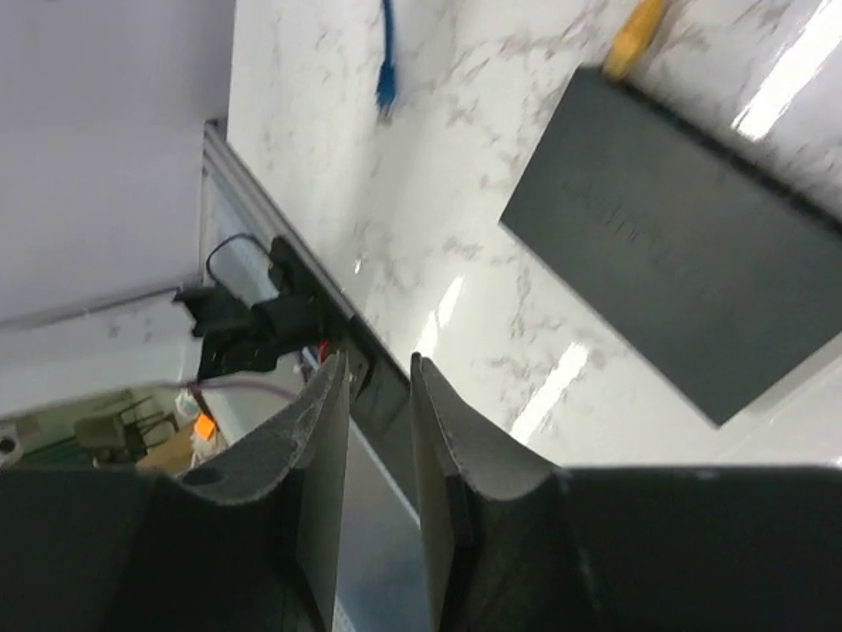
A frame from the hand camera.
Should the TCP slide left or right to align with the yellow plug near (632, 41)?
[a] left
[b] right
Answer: b
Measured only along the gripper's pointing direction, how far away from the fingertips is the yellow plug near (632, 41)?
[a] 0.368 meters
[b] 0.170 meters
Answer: b
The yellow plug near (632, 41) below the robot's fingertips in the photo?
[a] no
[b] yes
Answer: a
